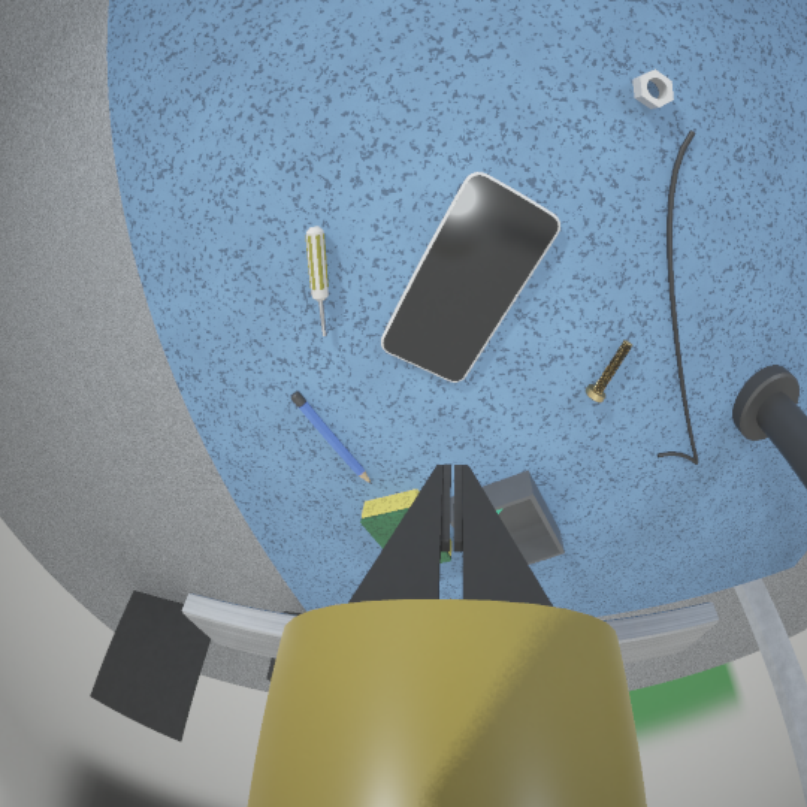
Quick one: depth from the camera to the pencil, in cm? Depth: 35.9 centimetres.
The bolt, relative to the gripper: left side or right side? My answer: right.
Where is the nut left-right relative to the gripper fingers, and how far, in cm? Just about 14.6 centimetres right.
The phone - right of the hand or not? Yes
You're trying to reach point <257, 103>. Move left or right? Left, that's it.
